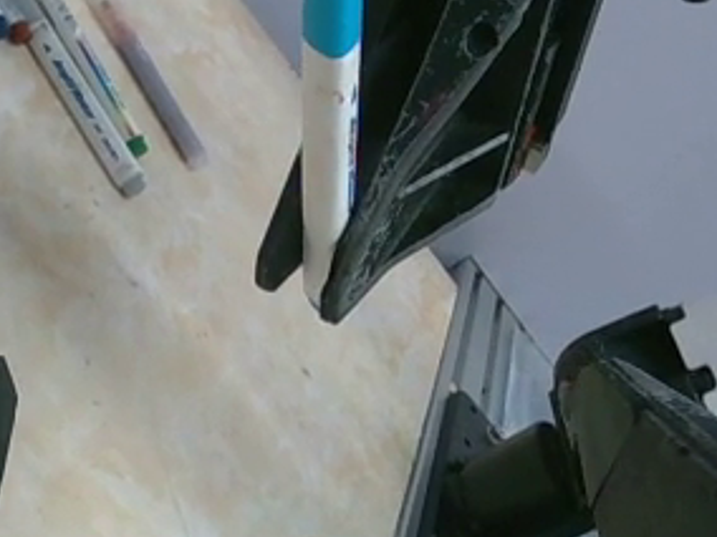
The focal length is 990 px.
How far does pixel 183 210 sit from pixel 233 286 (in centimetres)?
4.5

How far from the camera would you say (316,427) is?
48.3 centimetres

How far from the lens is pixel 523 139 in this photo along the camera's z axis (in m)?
0.293

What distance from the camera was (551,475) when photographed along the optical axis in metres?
0.510

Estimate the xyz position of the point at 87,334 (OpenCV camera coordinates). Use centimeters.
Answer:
(-10.5, 2.5, 37.5)

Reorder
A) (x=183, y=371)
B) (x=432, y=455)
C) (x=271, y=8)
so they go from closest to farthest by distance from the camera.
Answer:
(x=183, y=371) → (x=432, y=455) → (x=271, y=8)

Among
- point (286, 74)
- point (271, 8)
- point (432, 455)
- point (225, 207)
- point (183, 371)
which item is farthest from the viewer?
point (271, 8)

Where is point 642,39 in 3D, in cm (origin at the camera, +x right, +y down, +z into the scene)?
(21.0, -17.1, 74.6)

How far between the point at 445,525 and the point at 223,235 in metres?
0.190

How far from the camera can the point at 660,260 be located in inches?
31.85

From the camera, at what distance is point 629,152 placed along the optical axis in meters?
0.780

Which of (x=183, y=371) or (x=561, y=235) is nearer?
(x=183, y=371)

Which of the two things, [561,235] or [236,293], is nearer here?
[236,293]

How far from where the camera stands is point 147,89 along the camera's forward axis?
51.5 centimetres

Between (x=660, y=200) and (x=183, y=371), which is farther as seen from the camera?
(x=660, y=200)

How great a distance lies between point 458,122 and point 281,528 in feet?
0.683

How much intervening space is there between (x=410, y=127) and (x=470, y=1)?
1.37 inches

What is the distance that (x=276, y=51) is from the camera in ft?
2.401

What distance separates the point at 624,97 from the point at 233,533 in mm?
512

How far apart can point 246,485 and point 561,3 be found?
0.235 metres

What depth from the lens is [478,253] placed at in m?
0.836

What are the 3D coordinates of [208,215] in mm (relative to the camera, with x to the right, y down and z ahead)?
(-78, -28, 507)

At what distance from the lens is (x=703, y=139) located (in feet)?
2.512
